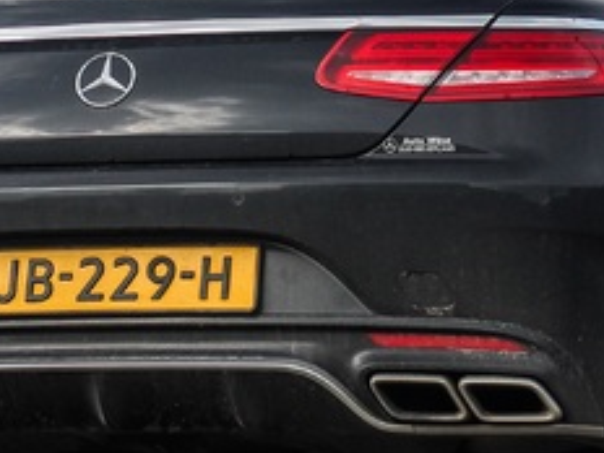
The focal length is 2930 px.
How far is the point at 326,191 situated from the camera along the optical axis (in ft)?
16.9

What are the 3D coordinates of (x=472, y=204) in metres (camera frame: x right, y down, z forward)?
(0.30, -0.04, 5.14)

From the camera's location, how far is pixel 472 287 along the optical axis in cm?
516

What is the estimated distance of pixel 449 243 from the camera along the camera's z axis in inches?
203

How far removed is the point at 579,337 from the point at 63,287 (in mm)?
938

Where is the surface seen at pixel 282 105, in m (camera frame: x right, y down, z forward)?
(-0.03, -0.22, 5.25)

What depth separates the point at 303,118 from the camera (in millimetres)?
5231

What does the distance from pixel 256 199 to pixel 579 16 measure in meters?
0.67

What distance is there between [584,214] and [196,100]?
73cm

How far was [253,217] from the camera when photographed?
521cm

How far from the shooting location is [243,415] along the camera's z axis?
17.2 feet

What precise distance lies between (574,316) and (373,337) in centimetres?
36

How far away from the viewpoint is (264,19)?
17.4 ft

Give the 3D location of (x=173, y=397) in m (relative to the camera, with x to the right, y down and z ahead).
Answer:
(-0.23, 0.30, 5.26)

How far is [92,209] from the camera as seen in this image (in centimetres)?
529

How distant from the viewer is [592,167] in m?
5.18

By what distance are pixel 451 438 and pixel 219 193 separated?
0.60 m

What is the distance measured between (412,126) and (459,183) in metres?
0.13
